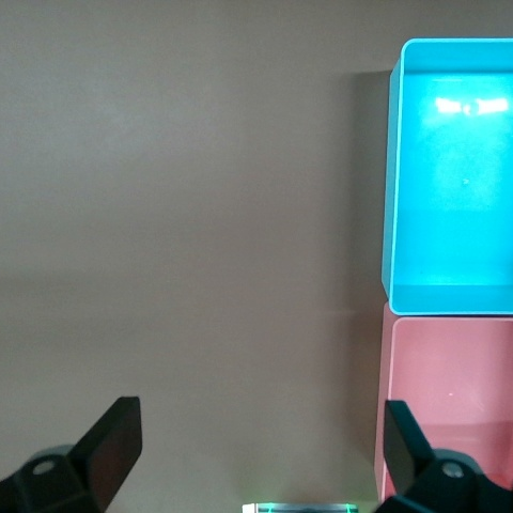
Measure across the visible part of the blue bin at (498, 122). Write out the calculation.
Actual size ≈ 32.0 cm
Edges: (494, 313), (505, 38)
Apparent size = √((505 − 494)² + (313 − 38)²) = 275 px
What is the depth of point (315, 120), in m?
0.563
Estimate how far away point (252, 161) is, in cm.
57.7
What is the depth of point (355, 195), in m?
0.585
